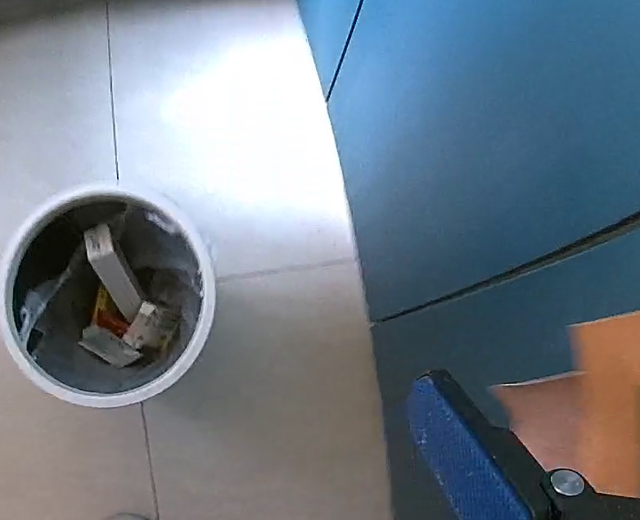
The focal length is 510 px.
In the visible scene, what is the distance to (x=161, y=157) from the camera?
78.8 cm

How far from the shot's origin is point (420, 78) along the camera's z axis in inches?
16.59

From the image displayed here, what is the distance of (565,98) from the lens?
0.787 feet

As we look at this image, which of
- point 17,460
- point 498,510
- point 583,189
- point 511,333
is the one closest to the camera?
point 498,510

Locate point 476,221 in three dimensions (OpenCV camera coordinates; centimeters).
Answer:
(12.1, -2.7, 37.1)

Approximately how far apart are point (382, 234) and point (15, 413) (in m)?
0.614

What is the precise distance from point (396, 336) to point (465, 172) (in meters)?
0.278

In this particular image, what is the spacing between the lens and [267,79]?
849mm

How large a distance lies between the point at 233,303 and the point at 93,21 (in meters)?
0.602

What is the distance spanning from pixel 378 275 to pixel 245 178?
29.6 centimetres

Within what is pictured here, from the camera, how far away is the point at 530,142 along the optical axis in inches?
11.16

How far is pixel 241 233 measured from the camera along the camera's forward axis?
0.788 metres

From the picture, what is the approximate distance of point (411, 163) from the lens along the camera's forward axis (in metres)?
0.481

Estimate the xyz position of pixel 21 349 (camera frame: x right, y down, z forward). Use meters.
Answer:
(-0.312, 0.101, 0.462)

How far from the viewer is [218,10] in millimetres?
864

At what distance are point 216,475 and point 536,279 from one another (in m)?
0.591

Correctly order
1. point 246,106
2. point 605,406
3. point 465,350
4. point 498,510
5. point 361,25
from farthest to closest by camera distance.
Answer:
1. point 246,106
2. point 361,25
3. point 465,350
4. point 605,406
5. point 498,510

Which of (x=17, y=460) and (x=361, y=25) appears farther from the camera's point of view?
(x=17, y=460)

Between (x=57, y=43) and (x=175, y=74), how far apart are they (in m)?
0.250

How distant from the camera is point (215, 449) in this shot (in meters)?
0.717

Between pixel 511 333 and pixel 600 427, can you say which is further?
pixel 511 333

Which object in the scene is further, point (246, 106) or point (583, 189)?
point (246, 106)

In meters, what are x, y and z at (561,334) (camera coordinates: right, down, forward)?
(0.148, 0.045, 0.277)
